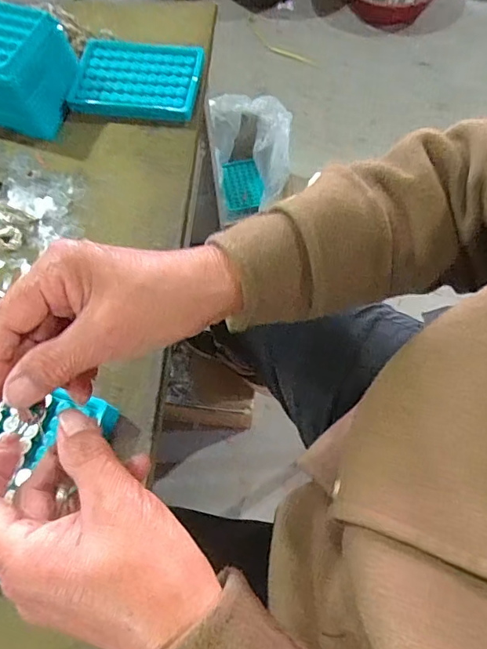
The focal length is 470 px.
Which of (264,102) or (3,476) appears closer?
(3,476)

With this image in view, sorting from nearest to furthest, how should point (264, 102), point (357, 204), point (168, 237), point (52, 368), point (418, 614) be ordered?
point (418, 614) < point (52, 368) < point (357, 204) < point (168, 237) < point (264, 102)

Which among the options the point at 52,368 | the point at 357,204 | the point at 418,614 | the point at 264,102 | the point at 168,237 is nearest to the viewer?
the point at 418,614

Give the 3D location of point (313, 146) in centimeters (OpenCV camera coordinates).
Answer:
(20.6, -52.5, 139.5)

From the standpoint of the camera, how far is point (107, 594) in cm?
19.2

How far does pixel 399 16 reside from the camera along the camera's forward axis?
62.21 inches

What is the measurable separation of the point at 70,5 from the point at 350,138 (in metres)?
1.098

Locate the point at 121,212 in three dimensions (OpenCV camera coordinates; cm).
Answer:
(-11.8, -10.9, 45.7)

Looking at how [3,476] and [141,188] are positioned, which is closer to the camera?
[3,476]

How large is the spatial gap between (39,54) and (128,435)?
37.5 centimetres

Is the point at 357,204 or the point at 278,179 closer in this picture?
the point at 357,204

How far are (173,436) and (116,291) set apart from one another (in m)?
0.871

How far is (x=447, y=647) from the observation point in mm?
177

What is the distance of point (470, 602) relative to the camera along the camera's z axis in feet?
0.628

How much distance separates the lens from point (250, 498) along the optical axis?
1.042m

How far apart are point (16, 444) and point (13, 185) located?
314 millimetres

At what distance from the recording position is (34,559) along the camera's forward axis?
195 millimetres

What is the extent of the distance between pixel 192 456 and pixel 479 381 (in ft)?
2.976

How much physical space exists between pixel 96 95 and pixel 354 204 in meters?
0.361

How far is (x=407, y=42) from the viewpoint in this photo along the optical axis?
1.555 metres

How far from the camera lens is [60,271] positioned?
0.227 metres

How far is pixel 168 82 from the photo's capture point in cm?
49.9

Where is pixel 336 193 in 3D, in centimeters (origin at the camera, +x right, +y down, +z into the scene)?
(5.3, -7.5, 27.1)
